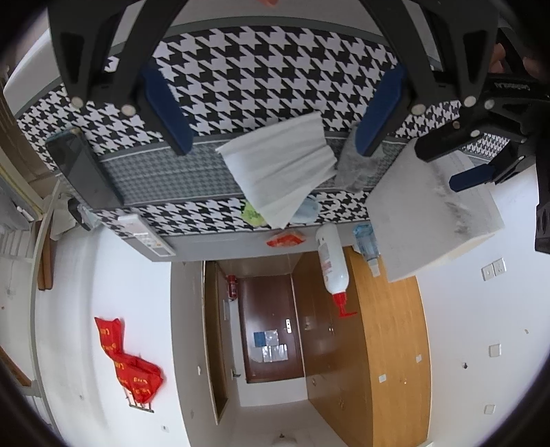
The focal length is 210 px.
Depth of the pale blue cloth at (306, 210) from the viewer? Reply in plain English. Maybe 32.9 cm.
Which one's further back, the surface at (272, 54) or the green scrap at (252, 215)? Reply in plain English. Probably the green scrap at (252, 215).
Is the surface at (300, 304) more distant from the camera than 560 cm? Nope.
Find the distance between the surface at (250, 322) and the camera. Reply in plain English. Maybe 338.7 cm.
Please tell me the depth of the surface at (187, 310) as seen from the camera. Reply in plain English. Approximately 141.9 cm.
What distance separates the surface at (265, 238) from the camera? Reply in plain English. Depth: 46.4 cm.
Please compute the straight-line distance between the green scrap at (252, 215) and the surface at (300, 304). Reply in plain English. Somewhere around 335.1 cm.
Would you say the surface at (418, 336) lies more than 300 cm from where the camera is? Nope.
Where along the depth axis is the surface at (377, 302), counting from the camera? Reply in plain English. The camera is 130.3 cm from the surface at (377, 302).
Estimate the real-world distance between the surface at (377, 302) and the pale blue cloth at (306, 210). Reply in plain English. 137.0 cm
